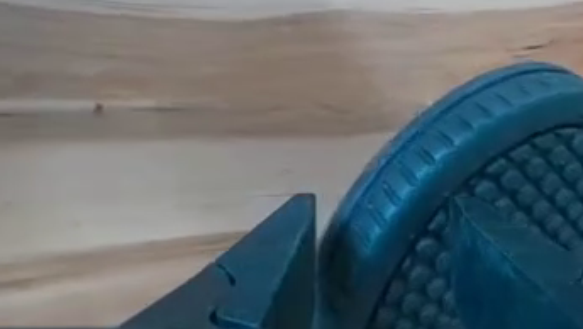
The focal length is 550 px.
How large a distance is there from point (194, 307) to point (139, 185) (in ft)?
0.35

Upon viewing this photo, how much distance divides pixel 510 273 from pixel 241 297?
0.04 m

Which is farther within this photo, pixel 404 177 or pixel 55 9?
pixel 55 9

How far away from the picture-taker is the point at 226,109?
169mm

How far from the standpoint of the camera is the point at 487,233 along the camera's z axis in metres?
0.08

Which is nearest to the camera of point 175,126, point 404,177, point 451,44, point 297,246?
point 297,246

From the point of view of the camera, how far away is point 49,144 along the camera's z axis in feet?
0.51

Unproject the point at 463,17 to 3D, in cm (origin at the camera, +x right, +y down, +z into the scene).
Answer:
(6.2, -5.3, 18.9)

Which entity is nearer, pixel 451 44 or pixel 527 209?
pixel 527 209

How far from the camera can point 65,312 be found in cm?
17.4

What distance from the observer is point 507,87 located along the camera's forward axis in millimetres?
111

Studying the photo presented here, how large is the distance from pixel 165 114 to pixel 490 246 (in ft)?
0.36

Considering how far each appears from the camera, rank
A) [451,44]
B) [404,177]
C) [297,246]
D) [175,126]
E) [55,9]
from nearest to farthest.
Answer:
[297,246] → [404,177] → [55,9] → [175,126] → [451,44]

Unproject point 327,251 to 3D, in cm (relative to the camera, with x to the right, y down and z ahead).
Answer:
(0.7, 1.7, 11.0)

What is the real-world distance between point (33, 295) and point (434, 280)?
0.390 ft

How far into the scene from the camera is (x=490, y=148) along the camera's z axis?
0.348 feet

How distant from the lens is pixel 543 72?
115 mm

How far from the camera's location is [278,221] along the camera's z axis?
92 mm

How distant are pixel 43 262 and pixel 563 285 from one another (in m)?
0.14

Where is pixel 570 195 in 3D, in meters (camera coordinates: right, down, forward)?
(0.063, 0.007, 0.120)

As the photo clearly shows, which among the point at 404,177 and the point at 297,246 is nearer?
the point at 297,246

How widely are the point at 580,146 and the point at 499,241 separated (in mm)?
52

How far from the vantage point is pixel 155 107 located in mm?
161
